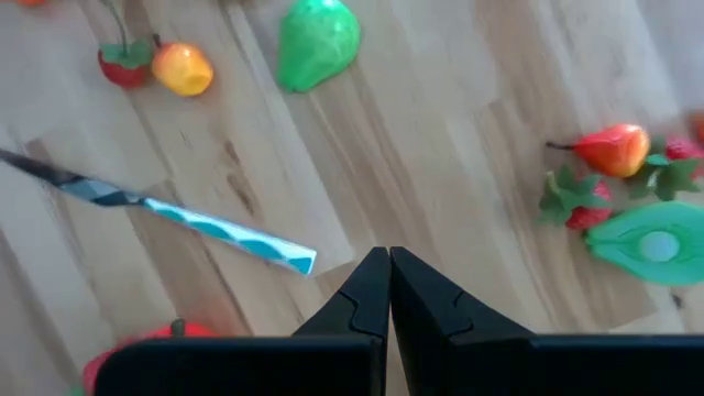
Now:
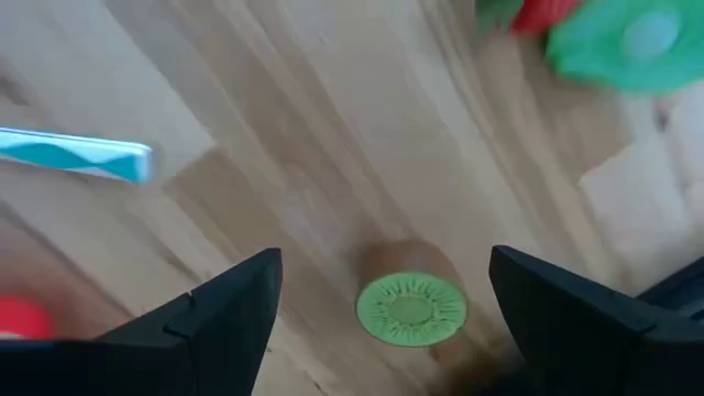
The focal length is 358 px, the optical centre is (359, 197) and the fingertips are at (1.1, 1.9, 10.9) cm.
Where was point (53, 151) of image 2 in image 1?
[265, 247]
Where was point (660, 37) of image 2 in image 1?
[666, 250]
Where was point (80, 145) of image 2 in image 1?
[281, 246]
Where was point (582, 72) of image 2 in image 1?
[609, 258]
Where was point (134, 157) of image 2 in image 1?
[309, 259]
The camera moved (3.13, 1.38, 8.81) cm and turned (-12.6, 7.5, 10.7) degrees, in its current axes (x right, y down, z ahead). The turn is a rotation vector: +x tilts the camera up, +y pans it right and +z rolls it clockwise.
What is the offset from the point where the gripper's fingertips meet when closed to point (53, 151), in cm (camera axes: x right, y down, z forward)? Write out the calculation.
Same point in image 1: (265, 247)
Lens distortion: small
With the camera's turn undone = (265, 247) rotated by (12.6, -7.5, -10.7) degrees = (218, 190)
Shift in x = 218 - 53 = 165 px
Pixels from centre = 218 - 359 = -141 px
Depth = (focal length * move right - pixels from centre * move ahead) / shift = (358 * 3.13 - (-141) * 8.81) / 165 = (1120.54 - (-1242.21)) / 165 = 2362.75 / 165 = 14.3 cm
Right of the camera ≈ -12.4 cm
Down from the camera ≈ -1.9 cm
From the fingertips = (right, down, depth) - fingertips = (-12.4, -1.9, 14.3) - (1.1, 1.9, 10.9) = (-13.5, -3.8, 3.4) cm
Between the fingers? no
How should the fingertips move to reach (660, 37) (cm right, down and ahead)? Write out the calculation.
Same point in image 1: (666, 250)
Lens distortion: small
With the camera's turn undone = (666, 250) rotated by (12.6, -7.5, -10.7) degrees = (592, 121)
Shift in y = 121 - 37 = 84 px
Pixels from centre = 121 - 197 = -76 px
Depth = (focal length * move down - pixels from centre * move ahead) / shift = (358 * 1.38 - (-76) * 8.81) / 84 = (494.04 - (-669.56)) / 84 = 1163.6 / 84 = 13.9 cm
Right of the camera ≈ 11.9 cm
Down from the camera ≈ -6.3 cm
From the fingertips = (right, down, depth) - fingertips = (11.9, -6.3, 13.9) - (1.1, 1.9, 10.9) = (10.8, -8.2, 3.0) cm
Between the fingers? no
